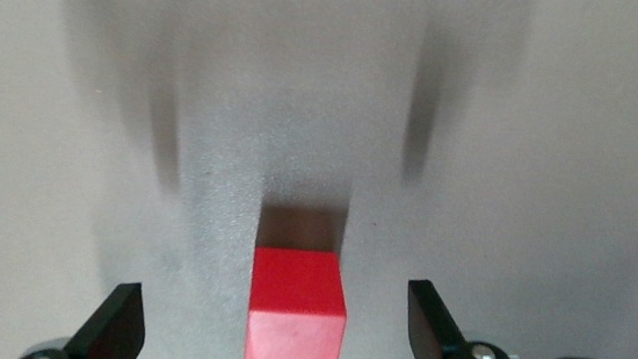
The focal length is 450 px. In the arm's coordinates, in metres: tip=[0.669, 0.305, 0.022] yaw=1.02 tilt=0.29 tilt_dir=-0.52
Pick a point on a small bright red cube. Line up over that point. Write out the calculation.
Small bright red cube: at (297, 313)
Going straight down, the gripper lands at: (275, 288)
Gap right in the picture ≈ 0.008 m
Gap up in the picture ≈ -0.003 m
Picture right, in the arm's axes = (cos(yaw), sin(yaw)) = (cos(1.02), sin(1.02)) = (0.523, 0.852)
Picture up, in the arm's axes = (-sin(yaw), cos(yaw)) = (-0.852, 0.523)
Move = gap right × picture right + gap up × picture up = 0.008 × (0.523, 0.852) + (-0.003) × (-0.852, 0.523) = (0.007, 0.005) m
New position = tip + move = (0.669, 0.305) + (0.007, 0.005) = (0.676, 0.310) m
Distance to move = √(0.007² + 0.005²) = 0.009 m
Already lined up (within 0.02 m)? 0.009 < 0.02, so yes
